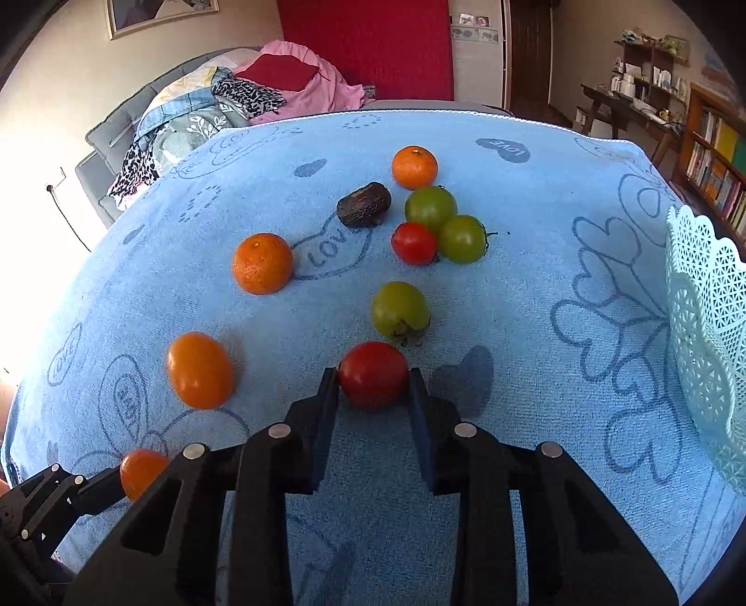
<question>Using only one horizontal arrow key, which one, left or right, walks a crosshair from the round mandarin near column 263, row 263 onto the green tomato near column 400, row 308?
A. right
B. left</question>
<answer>A</answer>
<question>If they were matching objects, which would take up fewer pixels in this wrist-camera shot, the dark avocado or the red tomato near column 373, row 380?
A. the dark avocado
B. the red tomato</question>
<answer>A</answer>
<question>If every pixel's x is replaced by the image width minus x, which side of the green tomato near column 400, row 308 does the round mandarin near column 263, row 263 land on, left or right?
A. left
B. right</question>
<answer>B</answer>
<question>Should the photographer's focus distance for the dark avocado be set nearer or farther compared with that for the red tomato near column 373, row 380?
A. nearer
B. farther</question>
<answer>B</answer>
